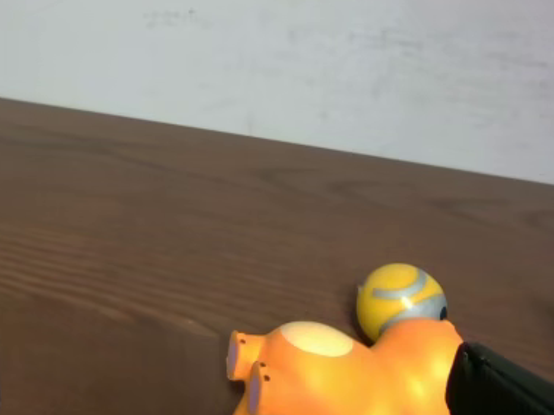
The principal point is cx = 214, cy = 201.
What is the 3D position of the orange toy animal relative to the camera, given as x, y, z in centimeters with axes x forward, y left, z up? 22.0, -5.6, -8.9
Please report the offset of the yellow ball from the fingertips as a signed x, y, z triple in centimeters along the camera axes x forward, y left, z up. 20.4, -11.9, -2.6
